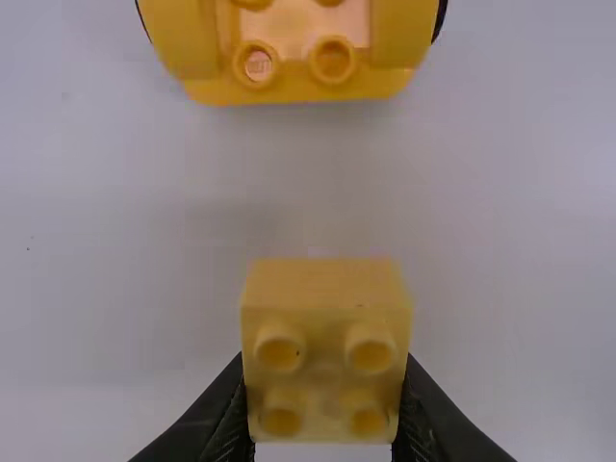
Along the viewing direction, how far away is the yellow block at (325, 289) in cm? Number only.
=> 8.2
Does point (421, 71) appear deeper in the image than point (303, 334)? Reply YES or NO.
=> YES
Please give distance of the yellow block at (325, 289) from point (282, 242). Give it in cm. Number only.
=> 3.6
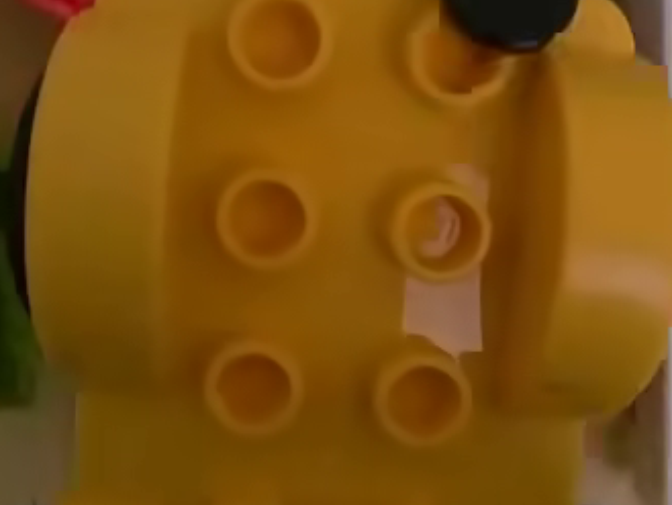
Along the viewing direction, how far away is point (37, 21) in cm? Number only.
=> 9.7
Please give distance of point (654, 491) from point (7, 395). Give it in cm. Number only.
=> 8.5
